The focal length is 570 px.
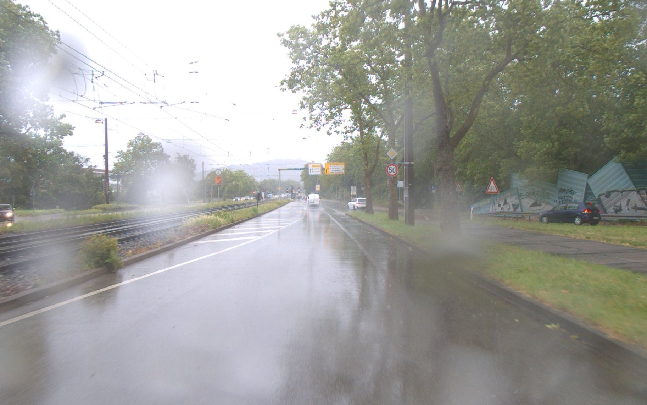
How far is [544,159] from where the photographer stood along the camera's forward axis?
42738 mm

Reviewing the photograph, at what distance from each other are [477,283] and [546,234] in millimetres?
13828

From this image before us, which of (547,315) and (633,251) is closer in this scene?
(547,315)

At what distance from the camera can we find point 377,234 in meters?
28.1

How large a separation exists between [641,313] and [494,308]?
1.97 meters

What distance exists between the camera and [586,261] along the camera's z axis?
13.0m

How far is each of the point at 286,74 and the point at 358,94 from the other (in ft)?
13.4

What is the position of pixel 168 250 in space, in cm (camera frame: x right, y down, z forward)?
(-417, 122, 1546)

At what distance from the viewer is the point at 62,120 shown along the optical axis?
1940 inches

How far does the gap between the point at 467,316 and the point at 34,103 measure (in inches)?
1869

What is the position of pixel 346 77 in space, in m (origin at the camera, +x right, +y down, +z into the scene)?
(1.26, -6.50, 31.29)

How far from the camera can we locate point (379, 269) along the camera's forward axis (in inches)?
1105

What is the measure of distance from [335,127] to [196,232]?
22.6 metres

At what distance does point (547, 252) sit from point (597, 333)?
954 centimetres

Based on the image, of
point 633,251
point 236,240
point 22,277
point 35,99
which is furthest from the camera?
point 35,99

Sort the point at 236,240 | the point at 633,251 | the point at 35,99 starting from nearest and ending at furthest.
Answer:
the point at 633,251 → the point at 236,240 → the point at 35,99

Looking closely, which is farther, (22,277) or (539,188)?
(539,188)

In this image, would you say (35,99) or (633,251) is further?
(35,99)

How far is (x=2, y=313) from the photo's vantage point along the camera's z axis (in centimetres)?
727

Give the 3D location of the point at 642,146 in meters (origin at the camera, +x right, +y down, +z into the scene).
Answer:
(19.46, -3.26, 34.56)

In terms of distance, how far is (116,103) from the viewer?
27727 millimetres

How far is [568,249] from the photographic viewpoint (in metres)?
17.4

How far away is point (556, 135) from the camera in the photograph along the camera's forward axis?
42321 mm
